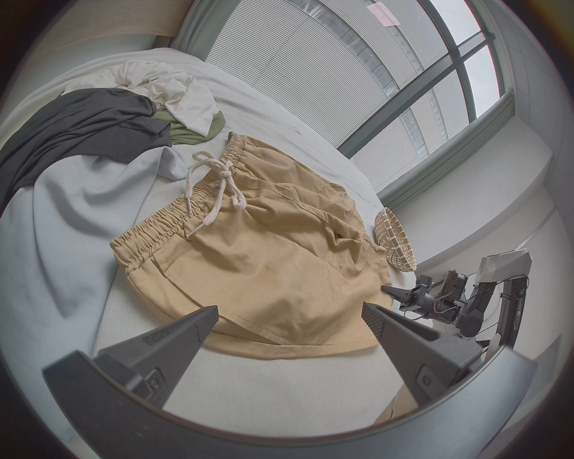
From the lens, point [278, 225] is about 22.3 centimetres away.
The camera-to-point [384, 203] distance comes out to 164.7 centimetres.
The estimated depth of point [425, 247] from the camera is 139.4 centimetres.
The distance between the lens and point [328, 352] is 17.5 centimetres.
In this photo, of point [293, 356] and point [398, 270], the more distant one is point [398, 270].
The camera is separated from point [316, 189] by 36.5 centimetres.
